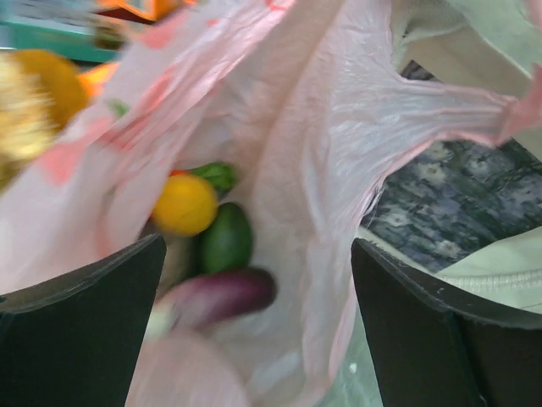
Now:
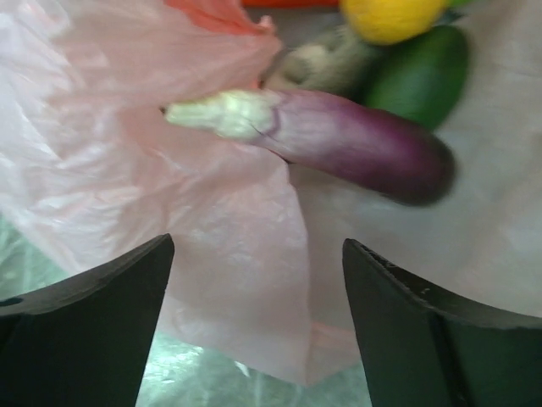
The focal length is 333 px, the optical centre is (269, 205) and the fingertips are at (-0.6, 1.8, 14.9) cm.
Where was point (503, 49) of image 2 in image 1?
[259, 214]
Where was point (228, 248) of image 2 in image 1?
out of view
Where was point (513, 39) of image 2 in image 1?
[260, 208]
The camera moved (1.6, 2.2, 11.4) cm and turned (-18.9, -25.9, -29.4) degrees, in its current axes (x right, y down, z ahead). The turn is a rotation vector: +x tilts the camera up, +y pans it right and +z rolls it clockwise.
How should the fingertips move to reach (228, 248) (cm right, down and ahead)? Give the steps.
Same point in image 1: out of view, so can't triangulate
Estimated depth ~ 15.1 cm
Right of the camera = (x - centre x) * depth / focal length = (228 - 269) * 15.1 / 333 = -1.9 cm
Down from the camera = (y - centre y) * depth / focal length = (248 - 205) * 15.1 / 333 = 1.9 cm
From the fingertips = (right, down, depth) - fingertips = (-1.9, 1.9, 15.1) - (-0.6, 1.8, 14.9) = (-1.3, 0.1, 0.2) cm
Is that point where the fingertips would close? yes
